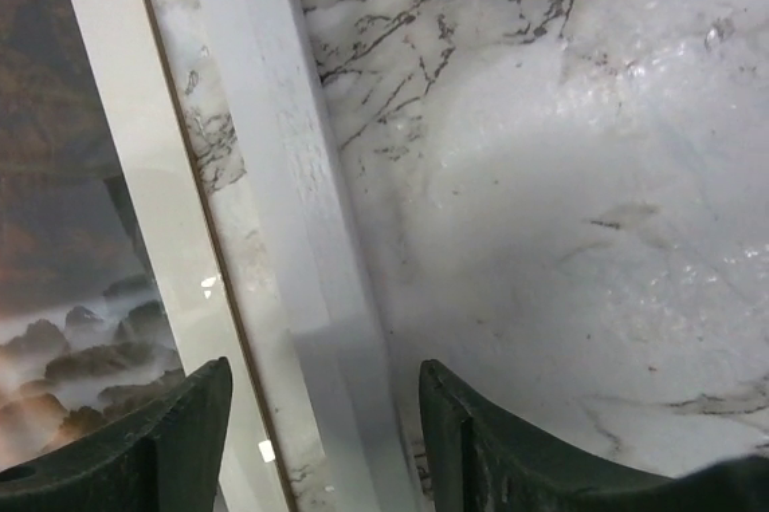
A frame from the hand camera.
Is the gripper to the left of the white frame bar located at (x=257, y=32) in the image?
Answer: Nope
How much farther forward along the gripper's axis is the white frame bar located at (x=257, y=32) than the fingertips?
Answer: 7 centimeters
